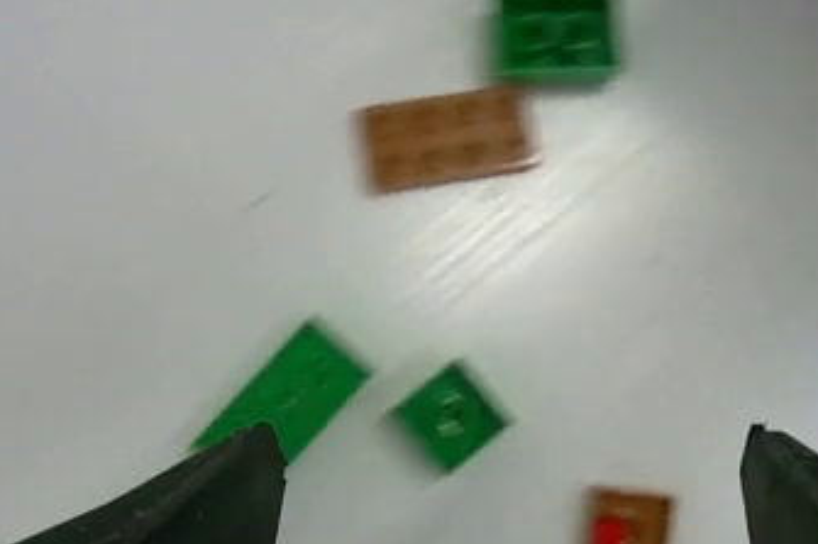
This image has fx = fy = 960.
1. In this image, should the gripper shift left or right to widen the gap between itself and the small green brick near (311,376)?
right
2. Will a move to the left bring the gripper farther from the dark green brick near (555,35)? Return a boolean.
true
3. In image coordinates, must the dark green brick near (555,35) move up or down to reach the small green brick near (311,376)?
down
